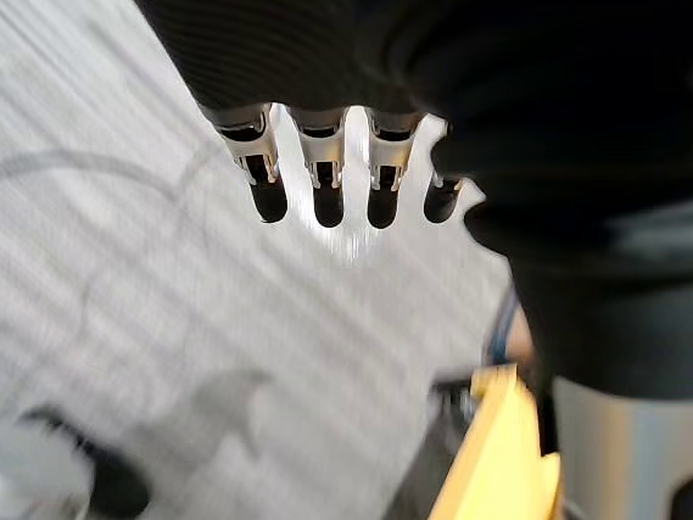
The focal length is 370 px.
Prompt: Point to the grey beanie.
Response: I don't see any grey beanie in this image.

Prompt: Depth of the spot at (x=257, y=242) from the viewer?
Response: Somewhere near 24.8 inches.

